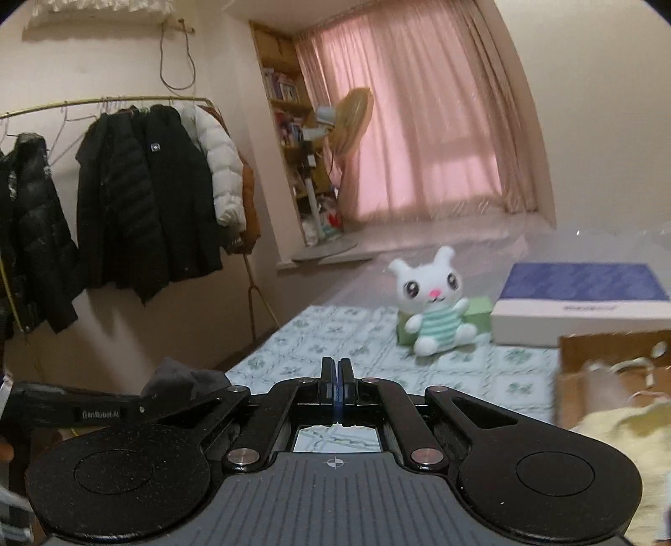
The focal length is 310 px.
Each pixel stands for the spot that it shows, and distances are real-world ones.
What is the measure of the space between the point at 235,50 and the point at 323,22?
0.864 metres

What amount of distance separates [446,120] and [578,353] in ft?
6.136

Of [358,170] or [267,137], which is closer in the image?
[267,137]

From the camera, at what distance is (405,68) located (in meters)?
1.701

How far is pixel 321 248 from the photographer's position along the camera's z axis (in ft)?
5.925

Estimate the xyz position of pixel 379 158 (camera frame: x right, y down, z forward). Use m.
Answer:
(0.314, -0.923, 2.049)

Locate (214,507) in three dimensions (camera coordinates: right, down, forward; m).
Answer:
(-0.020, 0.037, 0.041)

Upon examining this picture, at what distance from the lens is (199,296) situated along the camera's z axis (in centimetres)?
145.8

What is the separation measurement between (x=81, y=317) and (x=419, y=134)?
2174mm

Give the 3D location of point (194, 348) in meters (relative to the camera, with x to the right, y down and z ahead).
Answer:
(-0.704, 0.291, 1.455)

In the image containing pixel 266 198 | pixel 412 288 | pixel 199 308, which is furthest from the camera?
pixel 266 198

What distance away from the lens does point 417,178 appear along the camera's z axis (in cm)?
195.9

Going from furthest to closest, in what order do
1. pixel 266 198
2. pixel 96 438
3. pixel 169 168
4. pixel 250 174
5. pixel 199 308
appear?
1. pixel 266 198
2. pixel 199 308
3. pixel 250 174
4. pixel 169 168
5. pixel 96 438

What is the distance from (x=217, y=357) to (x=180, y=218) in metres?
0.908

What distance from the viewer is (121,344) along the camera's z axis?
1.164 metres

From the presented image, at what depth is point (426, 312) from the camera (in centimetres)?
51.3

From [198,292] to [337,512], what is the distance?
1563 millimetres

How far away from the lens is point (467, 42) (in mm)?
1399

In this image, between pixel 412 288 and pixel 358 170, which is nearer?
pixel 412 288

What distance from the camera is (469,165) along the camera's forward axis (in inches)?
69.88

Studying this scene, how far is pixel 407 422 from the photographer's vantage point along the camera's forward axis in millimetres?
71

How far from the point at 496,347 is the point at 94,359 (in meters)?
1.469

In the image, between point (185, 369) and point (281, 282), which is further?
point (281, 282)
